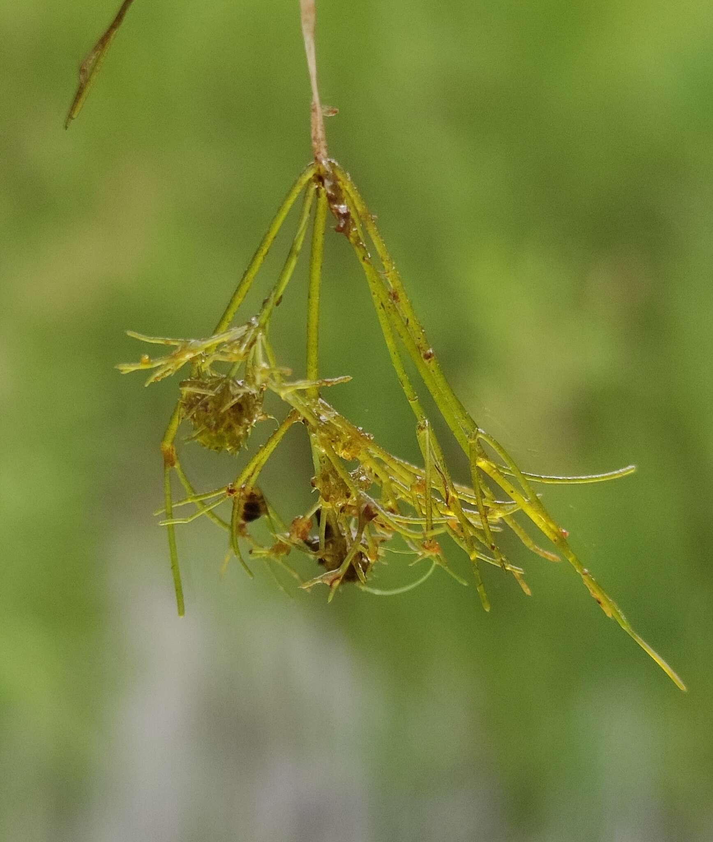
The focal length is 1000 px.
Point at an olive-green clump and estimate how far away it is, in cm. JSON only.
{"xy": [220, 411], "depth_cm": 8.6}
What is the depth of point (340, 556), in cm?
9.7
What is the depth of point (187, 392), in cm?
8.7
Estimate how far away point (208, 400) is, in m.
0.086
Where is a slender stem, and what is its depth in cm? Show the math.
Position in the image: (315, 290)
Opposite edges: (310, 396), (320, 187)
Apparent size = √((320 − 310)² + (396 − 187)²) = 209 px
Actual size ≈ 1.8 cm
Depth = focal length × actual size / apparent size = 1000 × 1.8 / 209 = 8.6 cm
